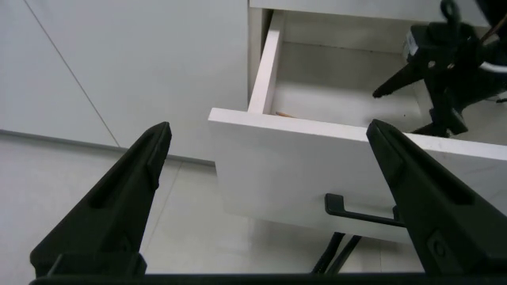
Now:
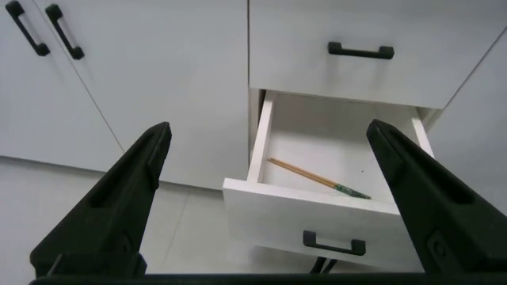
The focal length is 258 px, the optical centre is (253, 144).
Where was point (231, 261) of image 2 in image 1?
[229, 244]
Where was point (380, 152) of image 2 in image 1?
on the gripper
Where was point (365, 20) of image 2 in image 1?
out of view
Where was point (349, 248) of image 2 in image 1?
[391, 216]
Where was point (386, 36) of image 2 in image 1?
out of view
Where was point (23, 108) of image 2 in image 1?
out of view
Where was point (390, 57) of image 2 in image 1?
out of view
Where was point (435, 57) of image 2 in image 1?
out of view
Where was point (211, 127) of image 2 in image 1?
[201, 72]
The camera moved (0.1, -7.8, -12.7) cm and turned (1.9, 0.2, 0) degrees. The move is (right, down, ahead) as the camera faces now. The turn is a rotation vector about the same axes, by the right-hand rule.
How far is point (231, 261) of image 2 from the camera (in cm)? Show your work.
In image 1: (229, 244)
Lens distortion: small
Without the rotation = (229, 244) rotated by (-1.9, -0.2, 0) degrees = (228, 254)
Shift in y = 254 - 261 = -7 px, too small to triangulate
Depth by eye: about 78.3 cm
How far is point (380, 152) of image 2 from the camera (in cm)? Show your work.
In image 1: it moves with the camera, so can't triangulate
Depth by eye: about 11.9 cm
